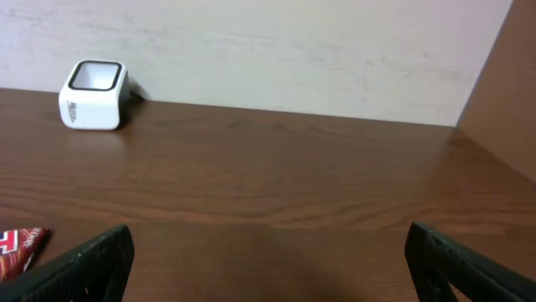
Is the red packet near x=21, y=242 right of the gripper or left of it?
left
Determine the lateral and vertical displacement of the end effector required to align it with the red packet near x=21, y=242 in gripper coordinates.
left by 217 millimeters and down by 102 millimeters
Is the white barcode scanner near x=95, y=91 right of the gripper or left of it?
left
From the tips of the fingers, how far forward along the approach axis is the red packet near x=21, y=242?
110 millimeters
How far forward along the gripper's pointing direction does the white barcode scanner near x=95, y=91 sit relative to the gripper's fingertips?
352 millimeters
